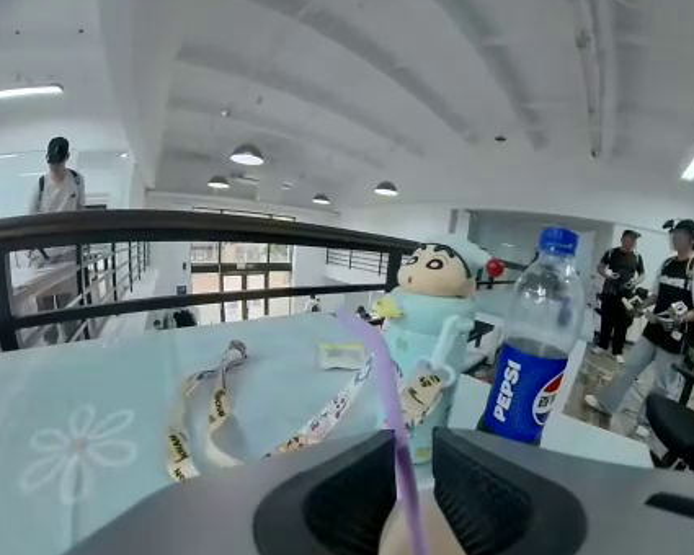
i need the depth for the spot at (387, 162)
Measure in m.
The spot at (387, 162) sits about 7.06 m away.
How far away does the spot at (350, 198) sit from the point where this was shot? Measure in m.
About 8.23 m from the camera.
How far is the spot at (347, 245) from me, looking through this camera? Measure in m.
Roughly 1.01 m.
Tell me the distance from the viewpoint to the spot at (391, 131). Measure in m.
Depth: 5.37 m.
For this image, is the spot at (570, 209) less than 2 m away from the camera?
no
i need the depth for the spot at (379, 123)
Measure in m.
The depth is 5.13 m.
